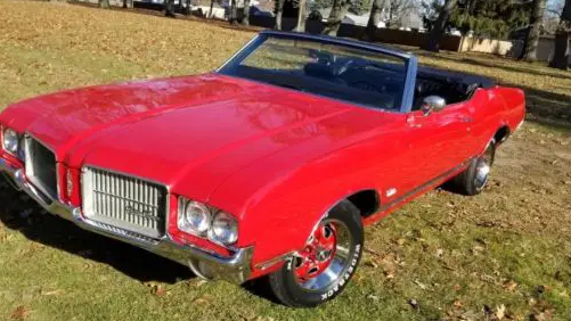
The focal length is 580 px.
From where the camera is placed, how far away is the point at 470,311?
12.4ft

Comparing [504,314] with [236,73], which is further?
[236,73]

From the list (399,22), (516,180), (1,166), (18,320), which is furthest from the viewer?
(399,22)

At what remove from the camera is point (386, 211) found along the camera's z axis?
405 centimetres

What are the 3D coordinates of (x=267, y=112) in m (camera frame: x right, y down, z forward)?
(-0.12, -0.32, 3.85)

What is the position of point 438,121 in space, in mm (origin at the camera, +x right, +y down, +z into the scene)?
(1161, -299, 4485)

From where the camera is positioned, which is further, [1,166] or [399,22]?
[399,22]

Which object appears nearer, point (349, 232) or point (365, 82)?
point (349, 232)

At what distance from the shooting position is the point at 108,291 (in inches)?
135

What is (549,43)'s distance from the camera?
54.1 m

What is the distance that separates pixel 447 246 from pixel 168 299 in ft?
7.81

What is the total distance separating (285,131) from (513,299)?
6.43 ft

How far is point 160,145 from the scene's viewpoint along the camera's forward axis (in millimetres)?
3110

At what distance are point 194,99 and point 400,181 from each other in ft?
5.02

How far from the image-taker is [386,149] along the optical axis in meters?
3.75

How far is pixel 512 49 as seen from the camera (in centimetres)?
5045

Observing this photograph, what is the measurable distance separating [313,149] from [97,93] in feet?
5.68

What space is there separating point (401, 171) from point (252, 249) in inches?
61.3

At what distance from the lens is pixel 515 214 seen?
5.67m

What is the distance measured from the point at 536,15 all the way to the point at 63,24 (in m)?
21.4

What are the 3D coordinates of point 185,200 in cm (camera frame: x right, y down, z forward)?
(-49, 20, 284)

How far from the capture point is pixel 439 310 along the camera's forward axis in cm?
373

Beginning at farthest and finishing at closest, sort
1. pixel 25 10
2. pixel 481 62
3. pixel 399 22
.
pixel 399 22, pixel 481 62, pixel 25 10
